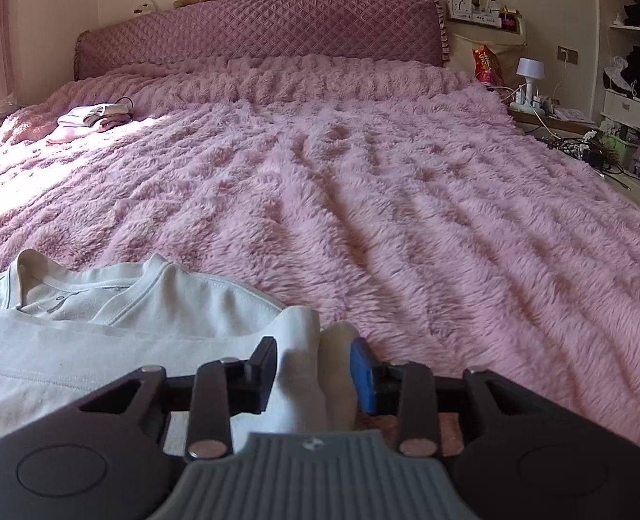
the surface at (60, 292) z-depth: 0.256 m
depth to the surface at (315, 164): 0.509 m
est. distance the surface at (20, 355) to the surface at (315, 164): 0.439 m
